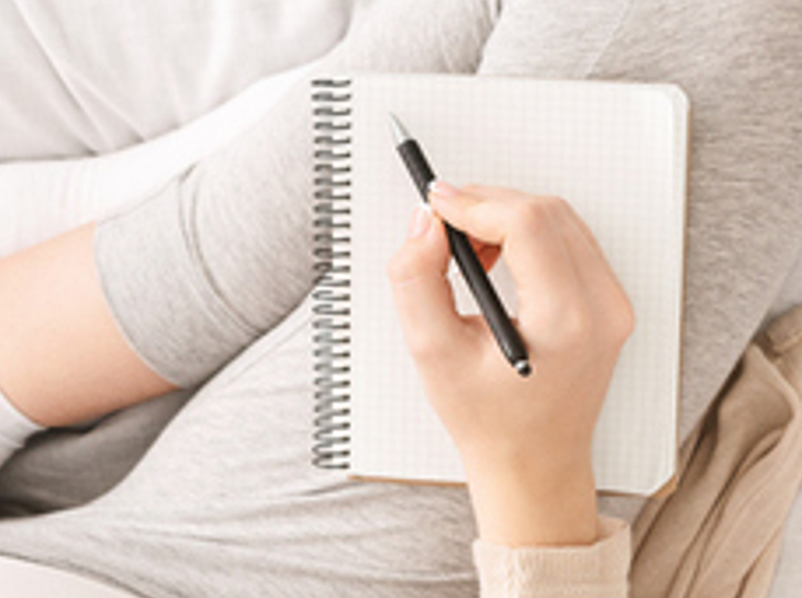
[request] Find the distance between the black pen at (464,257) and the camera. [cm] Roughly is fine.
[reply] 70 cm
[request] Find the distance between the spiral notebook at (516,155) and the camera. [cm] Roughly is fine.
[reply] 76 cm
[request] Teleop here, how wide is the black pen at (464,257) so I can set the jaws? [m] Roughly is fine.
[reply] 0.01 m
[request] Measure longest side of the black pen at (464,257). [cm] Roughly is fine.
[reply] 12 cm
